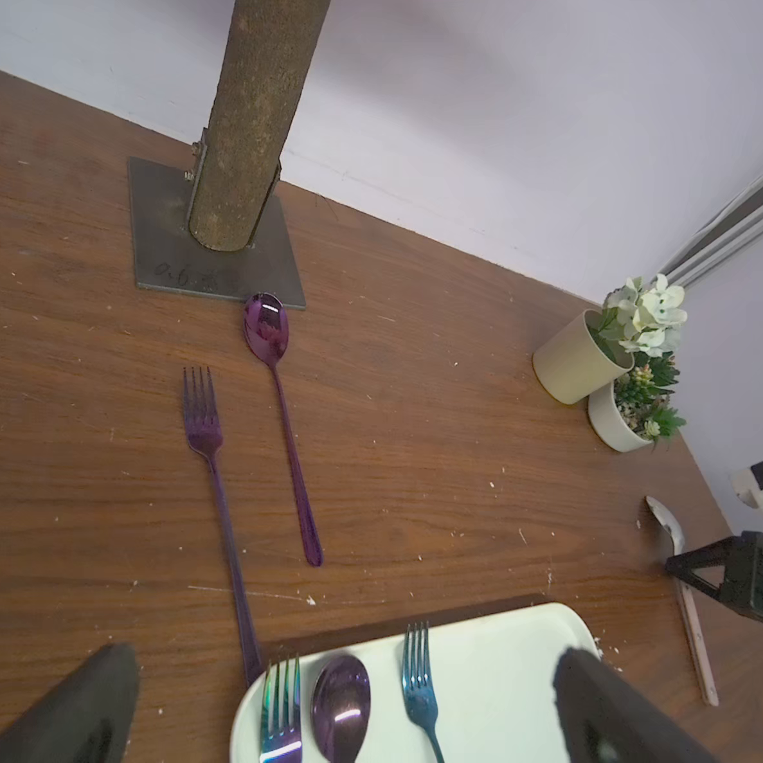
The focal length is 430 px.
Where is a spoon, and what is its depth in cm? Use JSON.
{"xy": [342, 686], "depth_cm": 26.0}
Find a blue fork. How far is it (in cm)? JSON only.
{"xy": [283, 678], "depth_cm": 25.7}
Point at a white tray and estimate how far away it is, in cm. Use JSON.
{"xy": [497, 654], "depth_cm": 35.2}
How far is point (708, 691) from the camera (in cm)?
44.7
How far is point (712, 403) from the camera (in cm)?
72.6
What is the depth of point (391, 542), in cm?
35.7
